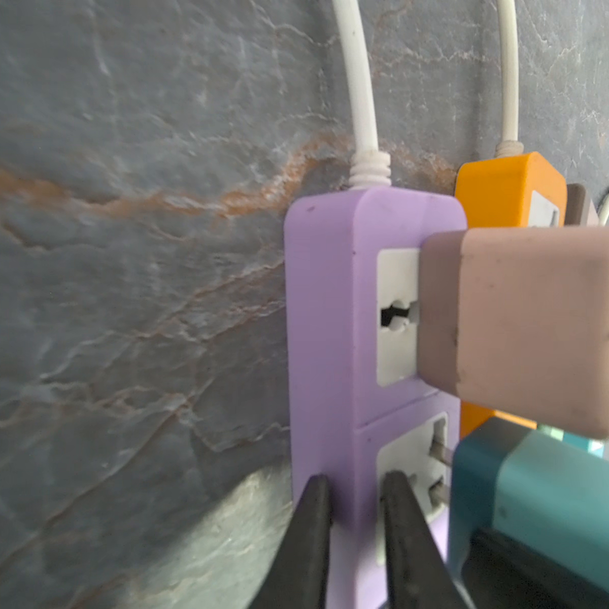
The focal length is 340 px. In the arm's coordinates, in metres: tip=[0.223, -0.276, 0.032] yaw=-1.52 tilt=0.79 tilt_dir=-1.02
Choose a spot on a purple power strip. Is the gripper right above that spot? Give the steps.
Purple power strip: at (350, 415)
Where the gripper would land: (345, 497)
Error right in the picture ≈ -0.004 m
Error up in the picture ≈ 0.025 m
Picture right, in the arm's axes = (cos(yaw), sin(yaw)) = (cos(-1.52), sin(-1.52)) = (0.051, -0.999)
Picture up, in the arm's axes = (-sin(yaw), cos(yaw)) = (0.999, 0.051)
Move = error right × picture right + error up × picture up = -0.004 × (0.051, -0.999) + 0.025 × (0.999, 0.051) = (0.025, 0.005) m
New position = tip + move = (0.223, -0.276) + (0.025, 0.005) = (0.248, -0.271) m
Distance to move = √(0.025² + 0.005²) = 0.025 m
Lined up (within 0.02 m)? 0.025 ≥ 0.02, so no
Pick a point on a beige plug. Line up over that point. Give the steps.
Beige plug: at (533, 299)
Where the gripper would land: (345, 497)
Error right in the picture ≈ 0.017 m
Error up in the picture ≈ 0.053 m
Picture right, in the arm's axes = (cos(yaw), sin(yaw)) = (cos(-1.52), sin(-1.52)) = (0.051, -0.999)
Picture up, in the arm's axes = (-sin(yaw), cos(yaw)) = (0.999, 0.051)
Move = error right × picture right + error up × picture up = 0.017 × (0.051, -0.999) + 0.053 × (0.999, 0.051) = (0.054, -0.014) m
New position = tip + move = (0.223, -0.276) + (0.054, -0.014) = (0.277, -0.290) m
Distance to move = √(0.054² + (-0.014)²) = 0.056 m
Lined up before the move (within 0.02 m)? 0.056 ≥ 0.02, so no
